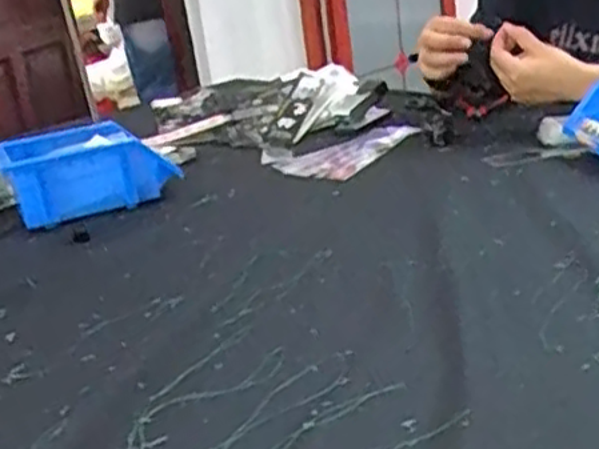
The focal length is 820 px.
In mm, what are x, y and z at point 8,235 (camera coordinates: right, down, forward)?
(-299, 11, 879)

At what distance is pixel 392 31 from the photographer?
9.322 ft

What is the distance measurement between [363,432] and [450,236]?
28.8cm

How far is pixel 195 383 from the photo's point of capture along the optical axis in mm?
564

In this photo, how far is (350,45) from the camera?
269.6 centimetres

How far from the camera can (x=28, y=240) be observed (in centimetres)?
85.9

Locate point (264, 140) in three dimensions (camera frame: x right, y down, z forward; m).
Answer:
(-0.047, -0.115, 1.122)

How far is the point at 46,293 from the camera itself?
29.26 inches

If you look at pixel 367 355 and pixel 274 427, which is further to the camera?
pixel 367 355

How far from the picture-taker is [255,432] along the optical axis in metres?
0.499

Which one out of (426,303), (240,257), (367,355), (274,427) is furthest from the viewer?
(240,257)

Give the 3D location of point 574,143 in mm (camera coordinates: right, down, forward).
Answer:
(310, -92, 901)

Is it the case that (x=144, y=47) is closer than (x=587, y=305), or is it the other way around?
(x=587, y=305)

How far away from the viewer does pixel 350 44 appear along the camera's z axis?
2701 mm

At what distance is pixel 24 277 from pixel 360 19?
2.161m

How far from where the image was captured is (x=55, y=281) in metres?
0.763

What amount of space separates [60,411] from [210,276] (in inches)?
8.09

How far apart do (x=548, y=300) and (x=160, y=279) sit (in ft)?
1.094

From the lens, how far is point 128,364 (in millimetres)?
593

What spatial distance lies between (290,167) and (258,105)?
0.775ft

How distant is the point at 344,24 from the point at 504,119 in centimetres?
164.8

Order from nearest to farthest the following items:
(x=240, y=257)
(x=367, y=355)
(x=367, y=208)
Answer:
(x=367, y=355)
(x=240, y=257)
(x=367, y=208)

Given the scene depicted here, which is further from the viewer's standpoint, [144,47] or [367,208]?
[144,47]
